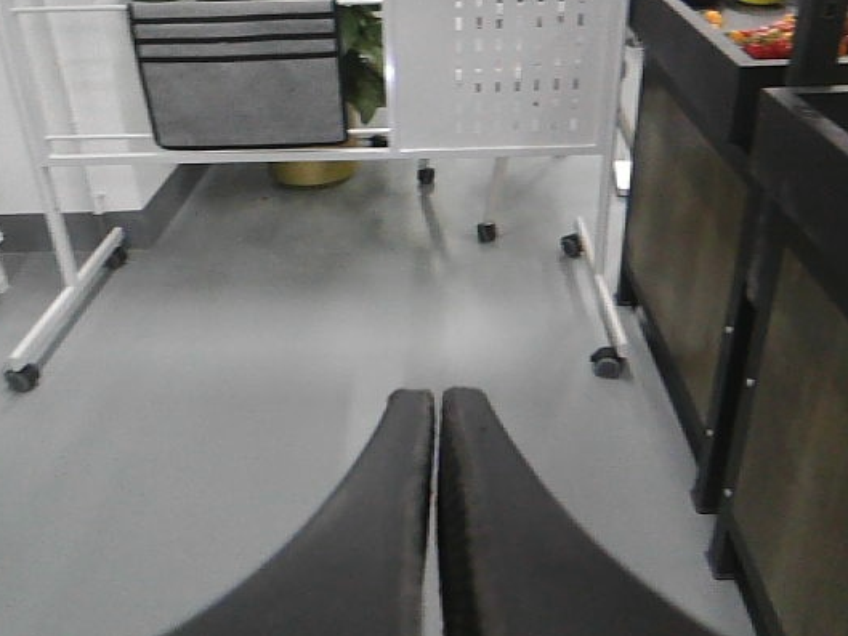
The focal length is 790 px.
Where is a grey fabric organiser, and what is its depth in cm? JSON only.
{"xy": [241, 74], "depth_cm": 161.4}
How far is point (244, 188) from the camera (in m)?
2.598
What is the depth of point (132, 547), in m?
1.299
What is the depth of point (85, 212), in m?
2.183
